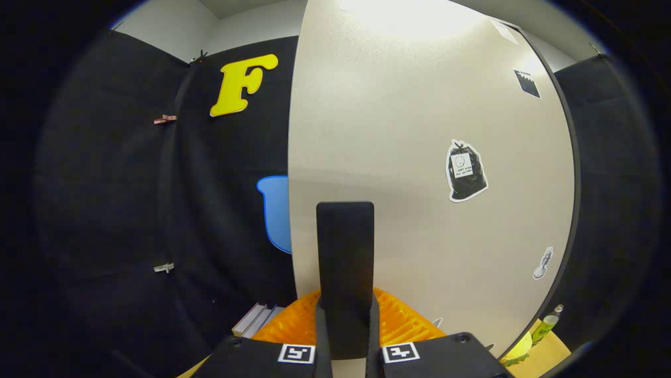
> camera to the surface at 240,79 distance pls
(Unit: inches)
~29.0 inches
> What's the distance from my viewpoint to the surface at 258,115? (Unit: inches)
~28.7 inches
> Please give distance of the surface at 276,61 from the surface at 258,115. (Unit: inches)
~11.8 inches
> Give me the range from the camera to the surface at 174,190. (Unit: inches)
~27.2 inches
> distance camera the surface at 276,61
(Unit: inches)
~28.9 inches
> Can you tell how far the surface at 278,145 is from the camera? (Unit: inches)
~28.2 inches
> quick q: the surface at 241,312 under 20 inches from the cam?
No
